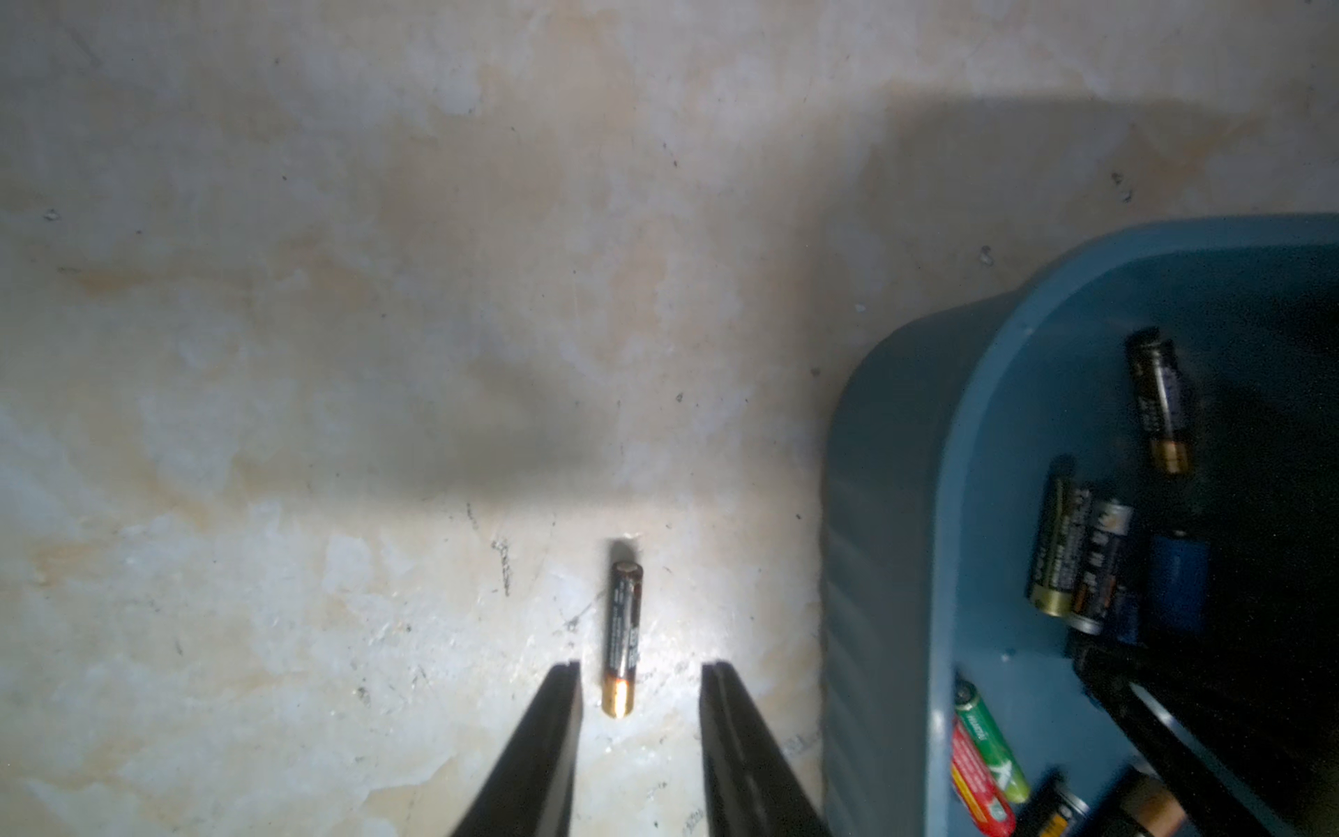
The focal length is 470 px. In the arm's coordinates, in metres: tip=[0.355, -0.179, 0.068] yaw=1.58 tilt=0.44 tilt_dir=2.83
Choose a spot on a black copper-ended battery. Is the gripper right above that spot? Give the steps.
Black copper-ended battery: pixel (625, 573)
Spot straight below the gripper: (632, 593)
Offset right in the image ~ -0.002 m
Offset up in the image ~ 0.005 m
Image right, in the arm's axes = (cos(yaw), sin(yaw)) = (cos(1.58), sin(1.58)) = (-0.009, 1.000)
Image up, in the arm's axes = (-sin(yaw), cos(yaw)) = (-1.000, -0.009)
Move = offset right * image right + offset up * image up = -0.002 * (-0.009, 1.000) + 0.005 * (-1.000, -0.009) = (-0.005, -0.002) m
Target = tip + move = (0.355, -0.179) + (-0.005, -0.002) = (0.350, -0.181) m
Length of the move = sqrt((-0.005)**2 + (-0.002)**2) = 0.005 m
Lined up (within 0.02 m)? 0.005 < 0.02, so yes
